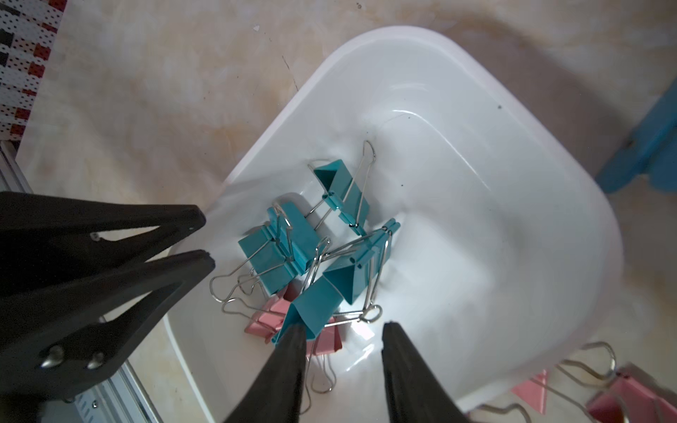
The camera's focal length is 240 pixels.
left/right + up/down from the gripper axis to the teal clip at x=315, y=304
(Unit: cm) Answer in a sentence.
It's 2cm left and 3cm down.
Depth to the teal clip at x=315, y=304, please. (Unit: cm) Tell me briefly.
Somewhere near 16cm.
